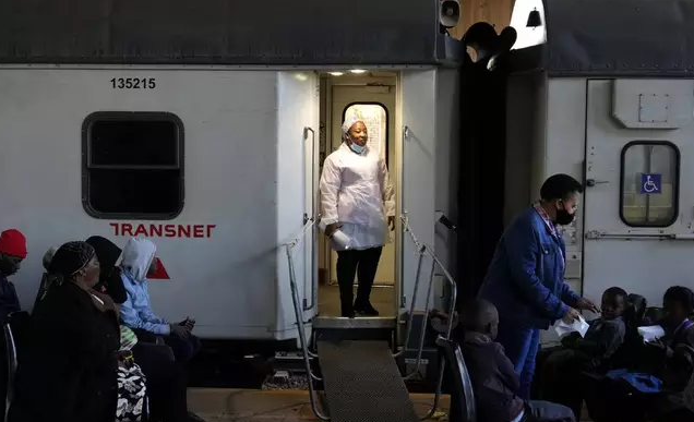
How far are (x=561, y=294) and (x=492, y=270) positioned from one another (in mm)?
449

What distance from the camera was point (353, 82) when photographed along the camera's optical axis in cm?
731

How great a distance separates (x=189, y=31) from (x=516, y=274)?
2.89m

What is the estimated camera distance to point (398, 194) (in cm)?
597

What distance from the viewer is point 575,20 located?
577 centimetres

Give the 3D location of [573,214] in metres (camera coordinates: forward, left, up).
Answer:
(4.59, -1.29, -0.02)

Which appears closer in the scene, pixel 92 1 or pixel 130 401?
pixel 130 401

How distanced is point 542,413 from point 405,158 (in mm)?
2360

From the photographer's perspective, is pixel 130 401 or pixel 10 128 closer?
pixel 130 401

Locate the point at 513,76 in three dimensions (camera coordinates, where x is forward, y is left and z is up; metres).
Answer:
(6.25, -1.29, 1.04)

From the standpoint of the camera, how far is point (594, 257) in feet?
18.8

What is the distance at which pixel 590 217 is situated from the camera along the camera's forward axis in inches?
225

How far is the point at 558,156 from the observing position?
18.9ft

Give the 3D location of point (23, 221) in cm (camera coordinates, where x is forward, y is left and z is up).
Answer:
(582, 234, -8)

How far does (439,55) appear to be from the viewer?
18.8ft

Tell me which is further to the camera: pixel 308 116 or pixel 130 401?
pixel 308 116

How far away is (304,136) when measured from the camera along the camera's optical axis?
5.98 metres

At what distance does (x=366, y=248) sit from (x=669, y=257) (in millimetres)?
2216

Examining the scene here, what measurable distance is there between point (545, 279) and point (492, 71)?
2.37m

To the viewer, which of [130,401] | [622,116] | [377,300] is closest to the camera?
[130,401]

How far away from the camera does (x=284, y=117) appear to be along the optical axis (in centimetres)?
574

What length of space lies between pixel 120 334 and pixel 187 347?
0.94m

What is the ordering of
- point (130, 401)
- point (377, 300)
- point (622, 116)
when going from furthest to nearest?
point (377, 300) → point (622, 116) → point (130, 401)
